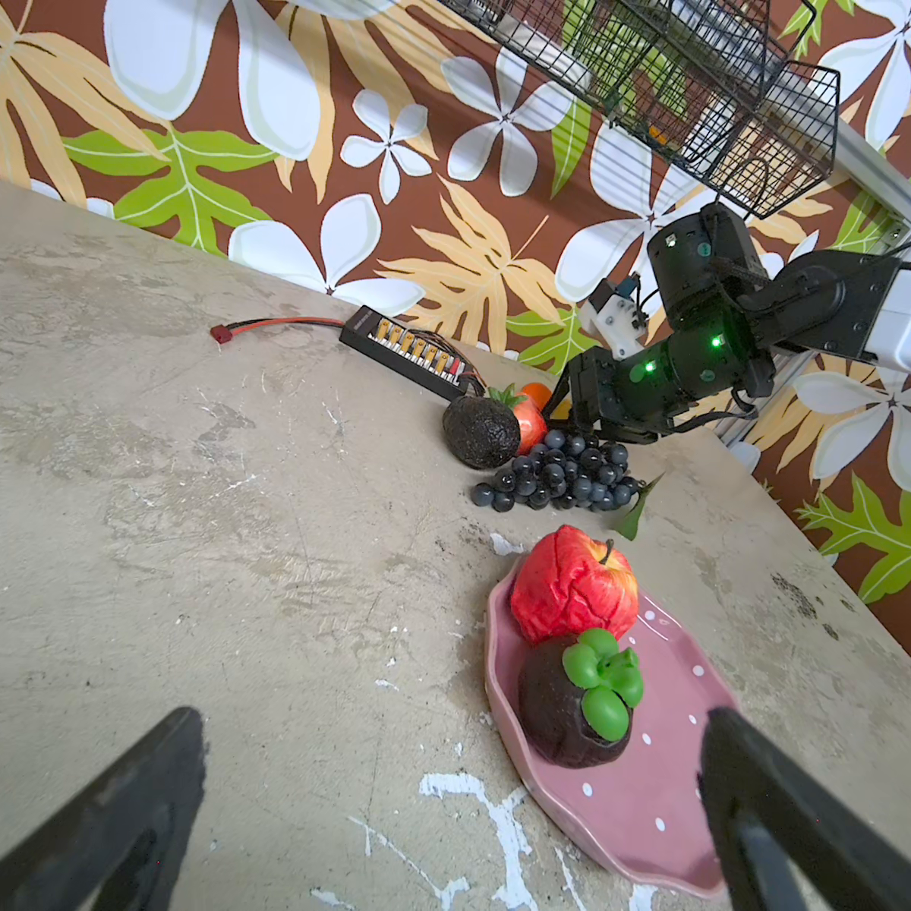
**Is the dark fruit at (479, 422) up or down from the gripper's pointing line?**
down

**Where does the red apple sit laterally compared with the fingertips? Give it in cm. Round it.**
right 7

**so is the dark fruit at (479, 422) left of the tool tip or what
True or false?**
false

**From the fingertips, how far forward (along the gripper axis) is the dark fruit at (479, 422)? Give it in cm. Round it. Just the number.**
33

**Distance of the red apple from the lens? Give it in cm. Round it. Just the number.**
29

